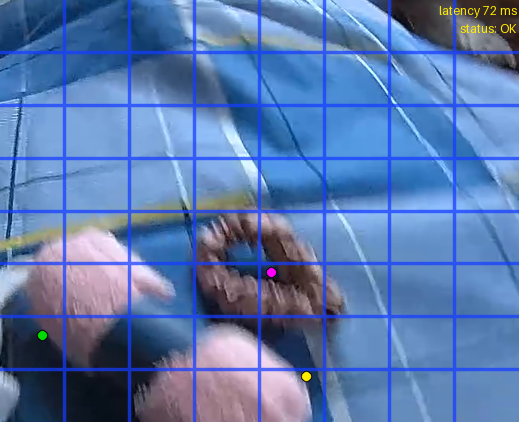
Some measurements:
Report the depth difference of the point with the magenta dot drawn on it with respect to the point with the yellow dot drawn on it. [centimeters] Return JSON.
{"result_cm": 3.0}
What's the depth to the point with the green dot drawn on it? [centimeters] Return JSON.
{"result_cm": 18.3}
